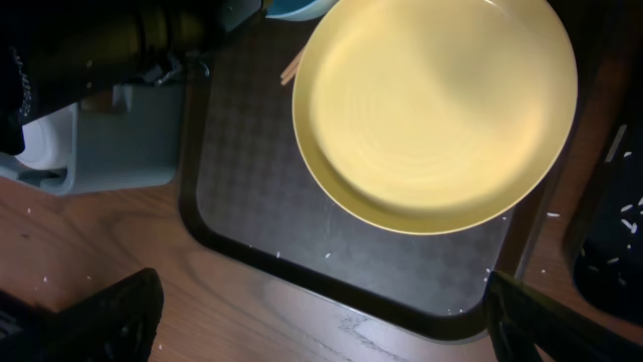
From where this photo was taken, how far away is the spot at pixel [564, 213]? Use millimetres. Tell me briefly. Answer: It's about 220 mm away.
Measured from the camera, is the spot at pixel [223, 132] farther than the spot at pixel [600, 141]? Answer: yes
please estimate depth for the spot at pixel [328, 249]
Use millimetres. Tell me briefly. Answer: Its depth is about 283 mm.
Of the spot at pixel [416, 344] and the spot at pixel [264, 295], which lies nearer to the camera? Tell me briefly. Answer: Pretty sure it's the spot at pixel [416, 344].
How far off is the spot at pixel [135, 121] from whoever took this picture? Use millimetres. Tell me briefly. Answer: Around 273 mm.
